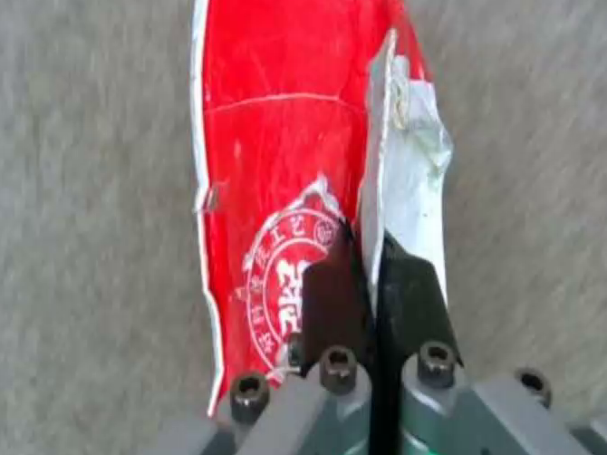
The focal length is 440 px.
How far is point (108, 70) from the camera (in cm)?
18.3
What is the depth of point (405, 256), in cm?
13.1
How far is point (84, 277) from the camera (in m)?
0.183
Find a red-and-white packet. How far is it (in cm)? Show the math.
Position in the image: (318, 131)
Edges: (197, 192), (442, 183)
Size in pixels = √((442 - 197)² + (192 - 183)²) = 245 px
Actual size ≈ 8.8 cm
Depth = focal length · actual size / size in pixels = 440 · 8.8 / 245 = 15.8 cm
